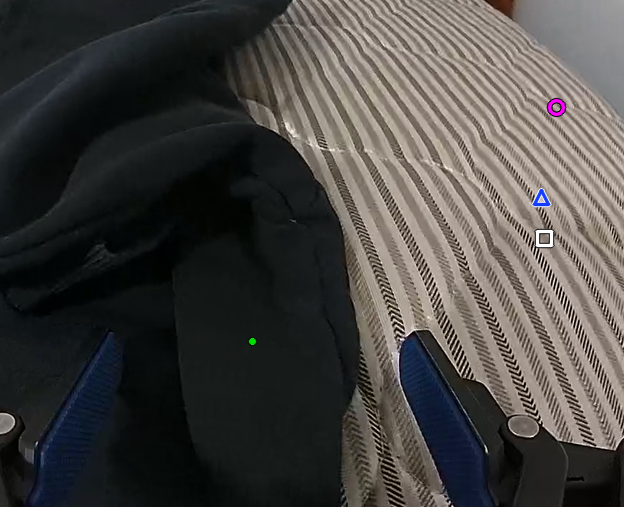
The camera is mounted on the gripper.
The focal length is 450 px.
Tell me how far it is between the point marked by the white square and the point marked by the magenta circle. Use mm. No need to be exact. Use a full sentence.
The point marked by the magenta circle lies at a distance from the point marked by the white square of about 106 millimetres.

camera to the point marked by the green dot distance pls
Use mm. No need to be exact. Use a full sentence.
The camera is separated from the point marked by the green dot by 130 millimetres.

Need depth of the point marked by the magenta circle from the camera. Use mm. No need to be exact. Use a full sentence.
The distance between the lens and the point marked by the magenta circle is 225 millimetres.

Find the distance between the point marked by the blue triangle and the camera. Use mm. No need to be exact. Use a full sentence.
From the lens, the point marked by the blue triangle is about 185 millimetres away.

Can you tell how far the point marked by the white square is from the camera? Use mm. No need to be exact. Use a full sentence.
The distance from the camera to the point marked by the white square is 171 millimetres.

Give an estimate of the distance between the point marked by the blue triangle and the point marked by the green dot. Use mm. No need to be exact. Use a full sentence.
The distance separating the point marked by the blue triangle and the point marked by the green dot is roughly 143 millimetres.

